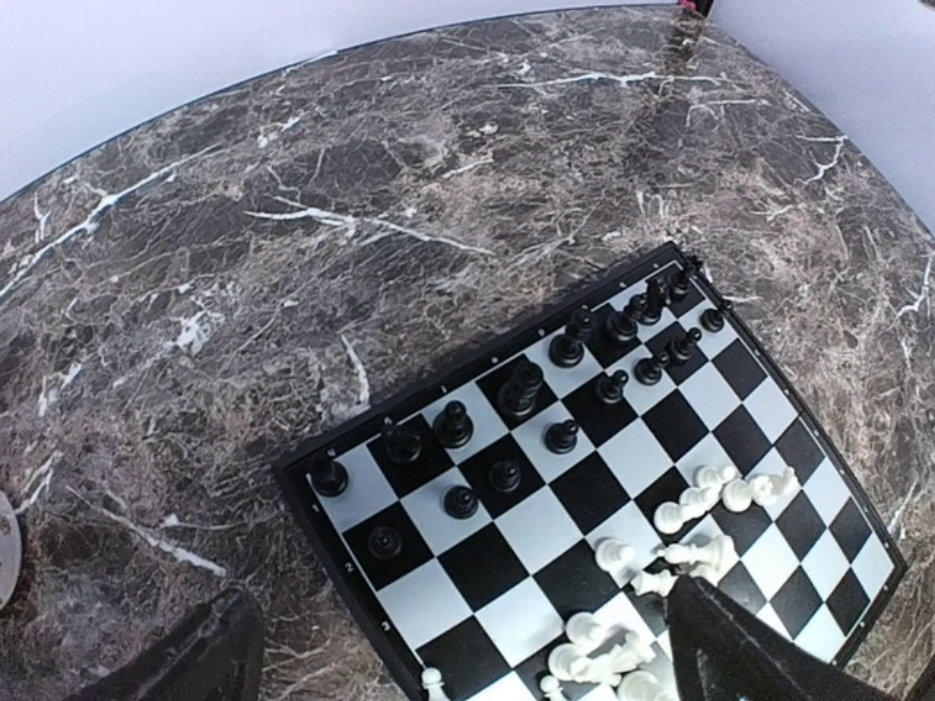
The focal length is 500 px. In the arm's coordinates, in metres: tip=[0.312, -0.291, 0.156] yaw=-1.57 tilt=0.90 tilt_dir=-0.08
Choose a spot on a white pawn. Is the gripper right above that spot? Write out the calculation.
White pawn: pixel (611, 555)
Going straight down, the gripper lands at: (439, 605)
Offset right in the image ≈ 0.079 m
Offset up in the image ≈ 0.019 m
Image right, in the arm's axes = (cos(yaw), sin(yaw)) = (cos(-1.57), sin(-1.57)) = (0.001, -1.000)
Image up, in the arm's axes = (-sin(yaw), cos(yaw)) = (1.000, 0.001)
Move = offset right × image right + offset up × image up = 0.079 × (0.001, -1.000) + 0.019 × (1.000, 0.001) = (0.019, -0.079) m
New position = tip + move = (0.312, -0.291) + (0.019, -0.079) = (0.331, -0.370) m
Length of the move = √(0.019² + (-0.079)²) = 0.081 m
Lined up (within 0.02 m)? 0.081 ≥ 0.02, so no
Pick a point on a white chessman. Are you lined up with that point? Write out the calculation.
White chessman: pixel (647, 583)
Going straight down, the gripper lands at: (439, 605)
Offset right in the image ≈ 0.096 m
Offset up in the image ≈ 0.004 m
Image right, in the arm's axes = (cos(yaw), sin(yaw)) = (cos(-1.57), sin(-1.57)) = (0.001, -1.000)
Image up, in the arm's axes = (-sin(yaw), cos(yaw)) = (1.000, 0.001)
Move = offset right × image right + offset up × image up = 0.096 × (0.001, -1.000) + 0.004 × (1.000, 0.001) = (0.004, -0.096) m
New position = tip + move = (0.312, -0.291) + (0.004, -0.096) = (0.316, -0.387) m
Length of the move = √(0.004² + (-0.096)²) = 0.096 m
Lined up (within 0.02 m)? 0.096 ≥ 0.02, so no
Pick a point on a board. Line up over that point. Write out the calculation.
Board: pixel (475, 598)
Going straight down, the gripper lands at: (439, 605)
Offset right in the image ≈ 0.016 m
Offset up in the image ≈ 0.003 m
Image right, in the arm's axes = (cos(yaw), sin(yaw)) = (cos(-1.57), sin(-1.57)) = (0.001, -1.000)
Image up, in the arm's axes = (-sin(yaw), cos(yaw)) = (1.000, 0.001)
Move = offset right × image right + offset up × image up = 0.016 × (0.001, -1.000) + 0.003 × (1.000, 0.001) = (0.003, -0.016) m
New position = tip + move = (0.312, -0.291) + (0.003, -0.016) = (0.315, -0.307) m
Length of the move = √(0.003² + (-0.016)²) = 0.016 m
Lined up already (within 0.02 m)? 0.016 < 0.02, so yes
